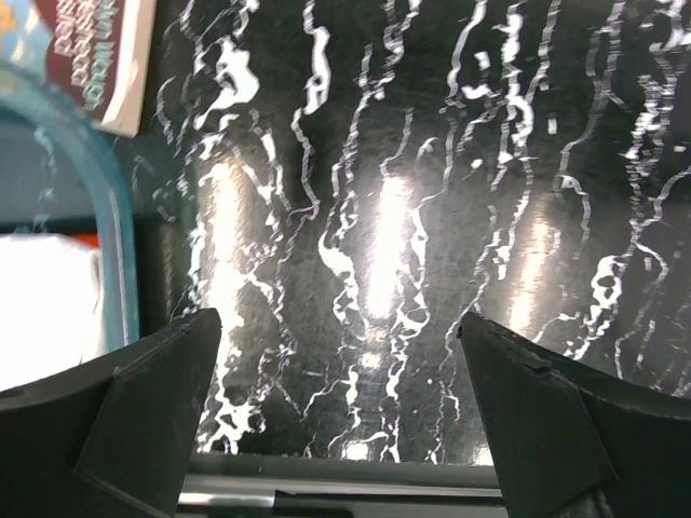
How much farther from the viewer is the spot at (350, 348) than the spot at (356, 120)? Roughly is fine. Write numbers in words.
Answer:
forty-six millimetres
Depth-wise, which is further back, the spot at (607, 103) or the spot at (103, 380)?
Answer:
the spot at (607, 103)
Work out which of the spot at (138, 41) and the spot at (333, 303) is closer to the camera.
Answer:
the spot at (138, 41)
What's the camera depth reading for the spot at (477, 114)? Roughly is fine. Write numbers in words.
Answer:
two hundred ninety millimetres
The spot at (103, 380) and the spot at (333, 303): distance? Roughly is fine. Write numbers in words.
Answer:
two hundred forty-two millimetres
